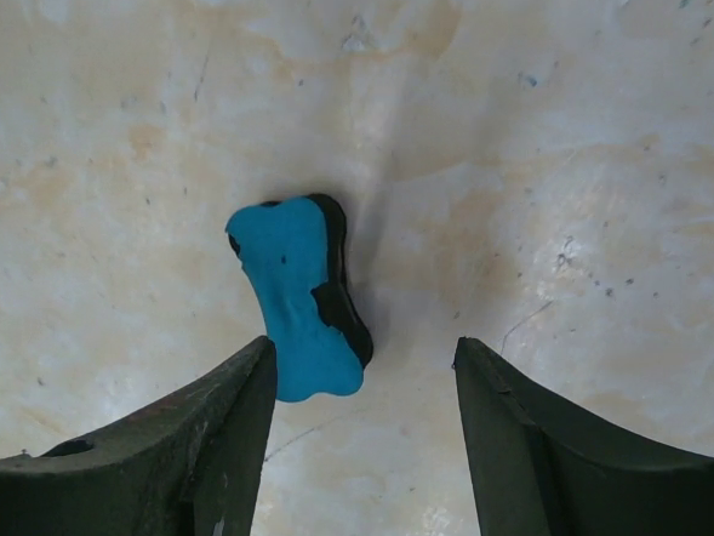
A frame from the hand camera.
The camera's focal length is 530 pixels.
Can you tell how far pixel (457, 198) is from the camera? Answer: Approximately 0.181m.
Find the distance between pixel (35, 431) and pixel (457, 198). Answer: About 0.223m.
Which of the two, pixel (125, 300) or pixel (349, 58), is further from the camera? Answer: That would be pixel (125, 300).
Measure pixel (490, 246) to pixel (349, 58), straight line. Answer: roughly 0.080m
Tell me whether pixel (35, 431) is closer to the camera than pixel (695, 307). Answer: no
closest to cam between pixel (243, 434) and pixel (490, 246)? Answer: Pixel (243, 434) is in front.
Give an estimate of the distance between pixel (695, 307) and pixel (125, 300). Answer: About 0.218m, straight-line.
